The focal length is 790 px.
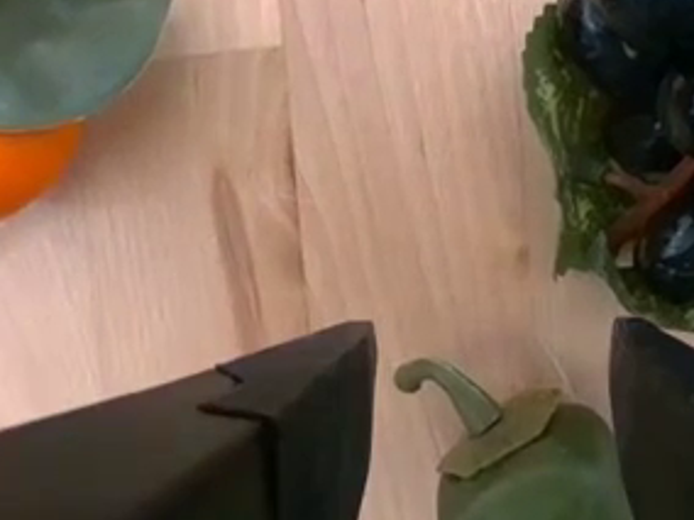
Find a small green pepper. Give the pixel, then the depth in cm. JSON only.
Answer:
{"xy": [551, 518], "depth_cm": 13.4}

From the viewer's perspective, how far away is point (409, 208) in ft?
0.531

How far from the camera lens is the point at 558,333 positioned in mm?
159

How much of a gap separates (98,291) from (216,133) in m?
0.044

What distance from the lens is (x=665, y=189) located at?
13.0 centimetres

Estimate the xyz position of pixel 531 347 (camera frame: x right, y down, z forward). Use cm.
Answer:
(3.8, 1.8, 16.0)

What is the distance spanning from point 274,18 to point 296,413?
11.0 centimetres

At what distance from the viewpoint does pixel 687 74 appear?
0.354 ft

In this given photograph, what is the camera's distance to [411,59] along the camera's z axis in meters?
0.158

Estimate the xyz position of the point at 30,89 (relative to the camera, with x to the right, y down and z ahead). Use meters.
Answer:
(-0.052, -0.029, 0.135)

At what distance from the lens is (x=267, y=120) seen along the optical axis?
16.5 cm

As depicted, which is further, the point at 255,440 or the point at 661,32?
the point at 661,32

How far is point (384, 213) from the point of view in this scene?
163 mm

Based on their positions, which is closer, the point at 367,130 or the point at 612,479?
the point at 612,479

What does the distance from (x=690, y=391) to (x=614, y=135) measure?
0.067 meters

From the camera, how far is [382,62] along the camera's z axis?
159mm

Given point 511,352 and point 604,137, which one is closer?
point 604,137

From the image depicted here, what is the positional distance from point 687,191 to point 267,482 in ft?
0.305
